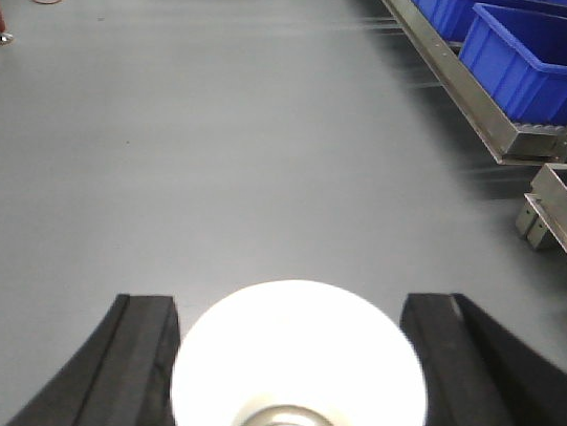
Q1. Distance of the surface at x=288, y=329 from camera < 20 centimetres?
A1. Yes.

Q2. Distance of the surface at x=155, y=41 from camera < 90 centimetres?
A2. No.

Q3. Distance of the white valve near x=298, y=369 from camera < 9 centimetres?
A3. No.

